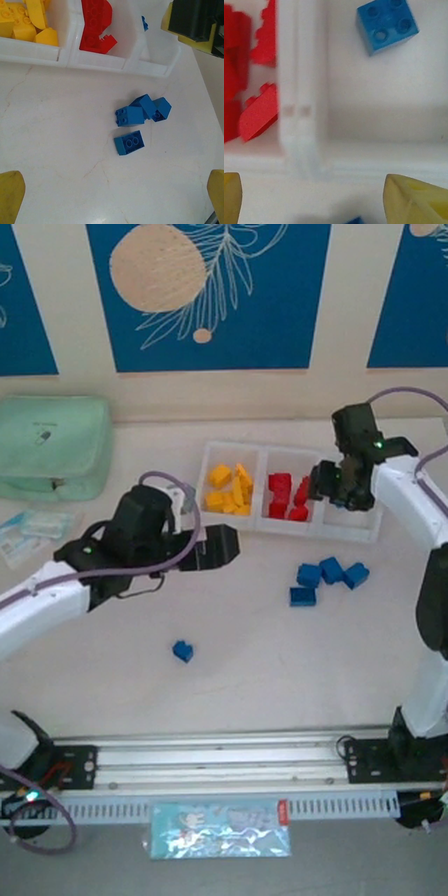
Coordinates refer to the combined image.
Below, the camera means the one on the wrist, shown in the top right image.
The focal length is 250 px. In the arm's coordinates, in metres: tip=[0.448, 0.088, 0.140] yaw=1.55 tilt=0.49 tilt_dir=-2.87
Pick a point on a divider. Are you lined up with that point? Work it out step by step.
Divider: at (295, 71)
Going straight down, the gripper lands at: (331, 143)
Error right in the picture ≈ -0.017 m
Error up in the picture ≈ 0.048 m
Picture right, in the arm's axes = (cos(yaw), sin(yaw)) = (cos(1.55), sin(1.55)) = (0.021, 1.000)
Picture up, in the arm's axes = (-sin(yaw), cos(yaw)) = (-1.000, 0.021)
Move = error right × picture right + error up × picture up = -0.017 × (0.021, 1.000) + 0.048 × (-1.000, 0.021) = (-0.048, -0.016) m
Goal = tip + move = (0.448, 0.088) + (-0.048, -0.016) = (0.400, 0.072) m
Distance to move = √((-0.048)² + (-0.016)²) = 0.051 m
Lined up (within 0.02 m)? 0.051 ≥ 0.02, so no
